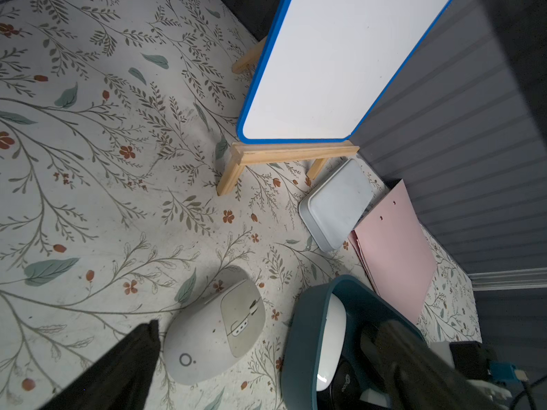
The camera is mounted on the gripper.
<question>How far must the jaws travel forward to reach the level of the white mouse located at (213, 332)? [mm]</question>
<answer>73</answer>
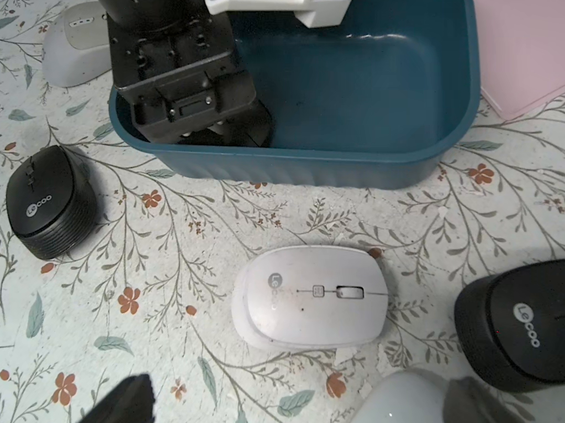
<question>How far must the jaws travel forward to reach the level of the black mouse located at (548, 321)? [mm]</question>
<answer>82</answer>
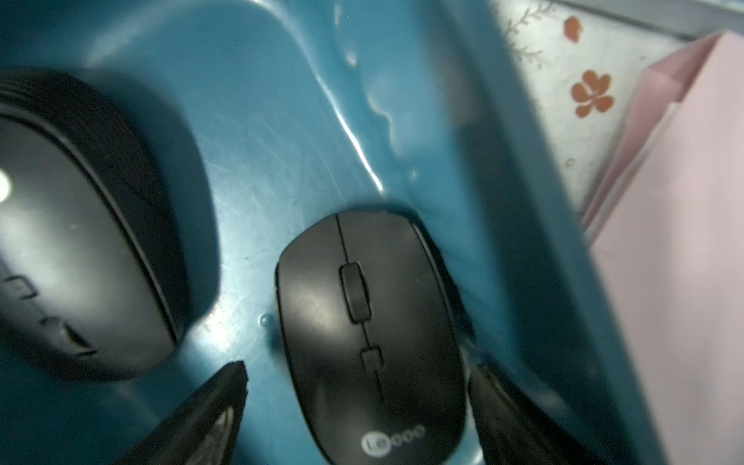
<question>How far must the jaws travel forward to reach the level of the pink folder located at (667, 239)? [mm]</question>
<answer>21</answer>
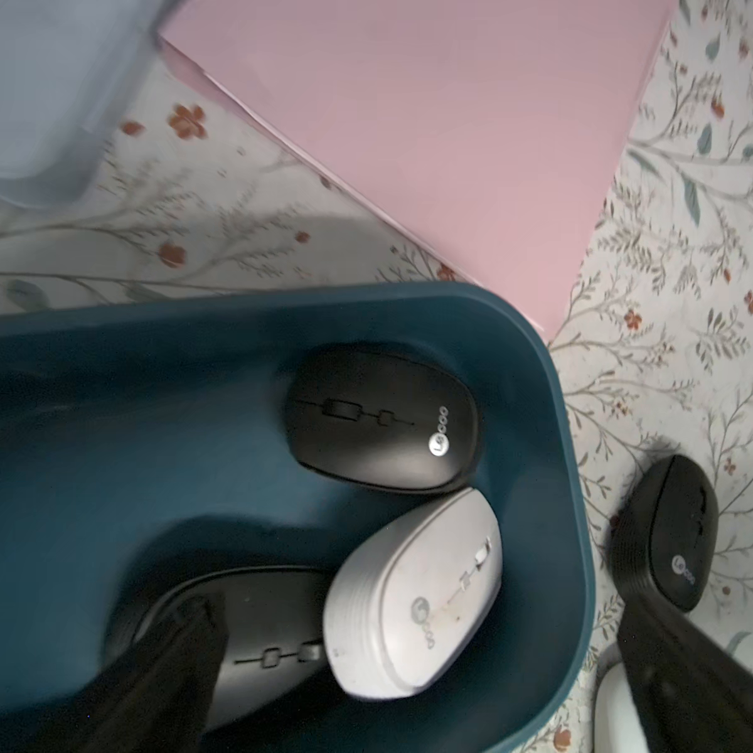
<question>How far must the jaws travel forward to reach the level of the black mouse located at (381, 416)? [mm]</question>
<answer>94</answer>
